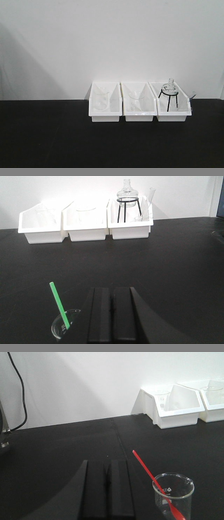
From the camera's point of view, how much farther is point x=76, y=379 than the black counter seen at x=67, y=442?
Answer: ~11.8 centimetres
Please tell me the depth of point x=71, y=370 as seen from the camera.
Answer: ~73.7 centimetres
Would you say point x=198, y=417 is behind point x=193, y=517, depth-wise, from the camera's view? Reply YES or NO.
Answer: YES
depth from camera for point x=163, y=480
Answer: ~30.3 centimetres
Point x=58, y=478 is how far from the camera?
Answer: ~44.7 centimetres
